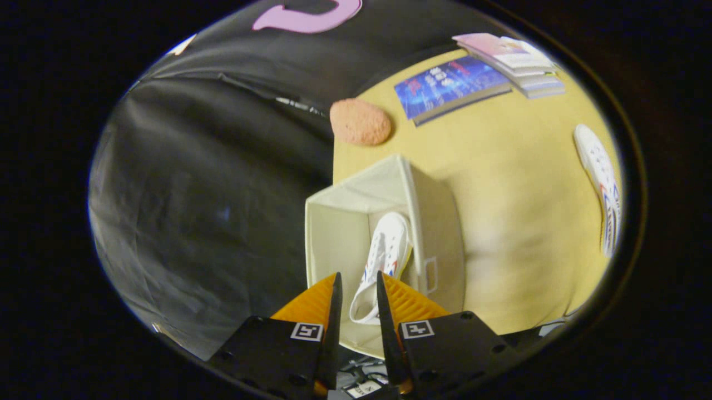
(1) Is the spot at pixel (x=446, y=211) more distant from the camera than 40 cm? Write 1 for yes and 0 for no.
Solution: 0
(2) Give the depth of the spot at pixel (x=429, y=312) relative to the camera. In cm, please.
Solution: approximately 8.4 cm
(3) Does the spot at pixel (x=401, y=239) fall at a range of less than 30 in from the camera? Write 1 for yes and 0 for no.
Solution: 1
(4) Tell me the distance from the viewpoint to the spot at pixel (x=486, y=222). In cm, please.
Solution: approximately 23.7 cm
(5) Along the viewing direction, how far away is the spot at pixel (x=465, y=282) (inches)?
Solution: approximately 9.4 in
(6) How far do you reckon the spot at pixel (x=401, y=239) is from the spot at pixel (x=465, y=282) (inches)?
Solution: approximately 5.6 in
